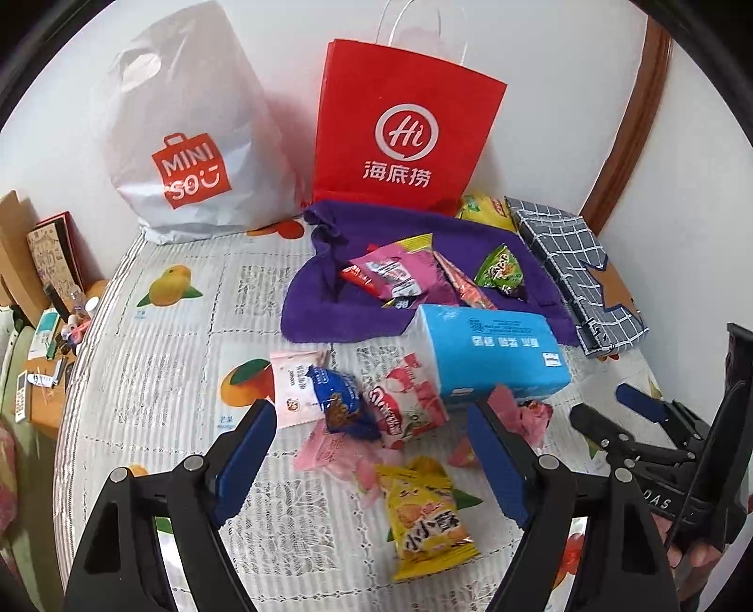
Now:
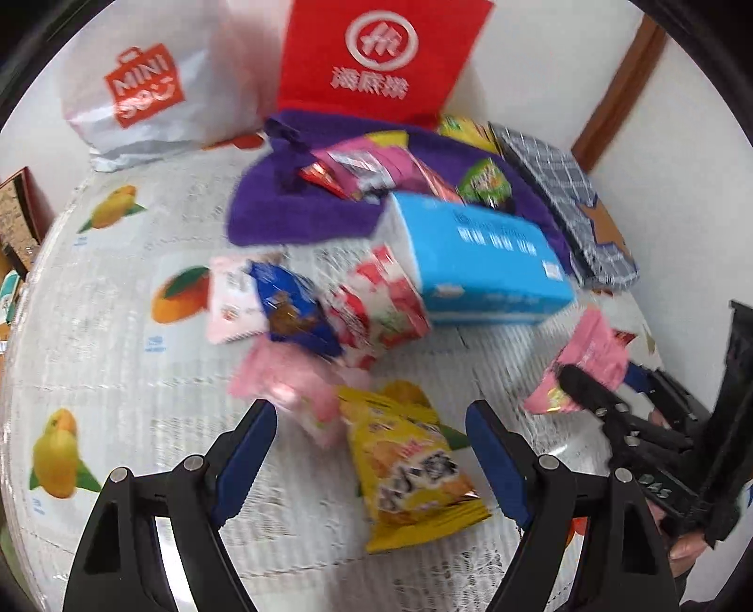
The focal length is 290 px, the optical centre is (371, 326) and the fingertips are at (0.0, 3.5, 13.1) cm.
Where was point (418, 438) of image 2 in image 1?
[434, 501]
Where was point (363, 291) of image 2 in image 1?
[395, 391]
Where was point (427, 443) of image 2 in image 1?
[440, 505]
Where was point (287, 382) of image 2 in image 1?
[339, 460]
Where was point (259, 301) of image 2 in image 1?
[315, 397]
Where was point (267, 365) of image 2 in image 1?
[323, 447]
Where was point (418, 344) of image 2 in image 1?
[439, 429]
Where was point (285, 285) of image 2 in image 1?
[336, 385]
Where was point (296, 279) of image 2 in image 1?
[343, 379]
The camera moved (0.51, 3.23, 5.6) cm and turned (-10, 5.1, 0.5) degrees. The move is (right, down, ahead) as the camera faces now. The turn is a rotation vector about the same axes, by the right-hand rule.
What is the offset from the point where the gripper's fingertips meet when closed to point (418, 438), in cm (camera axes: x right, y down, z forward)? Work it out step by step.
In image 1: (434, 501)
Lens distortion: too large to triangulate
Estimated depth ≈ 12.2 cm
Right of the camera ≈ 2.1 cm
Down from the camera ≈ 5.0 cm
Offset = (right, down, depth) - fingertips = (2.1, 5.0, 12.2) - (0.0, 3.5, 13.1) = (2.1, 1.5, -0.9) cm
Between the fingers? maybe
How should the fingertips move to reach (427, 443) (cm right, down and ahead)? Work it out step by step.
In image 1: (440, 505)
Lens distortion: too large to triangulate
Estimated depth ≈ 11.9 cm
Right of the camera ≈ 2.5 cm
Down from the camera ≈ 5.2 cm
Offset = (right, down, depth) - fingertips = (2.5, 5.2, 11.9) - (0.0, 3.5, 13.1) = (2.5, 1.7, -1.2) cm
Between the fingers? maybe
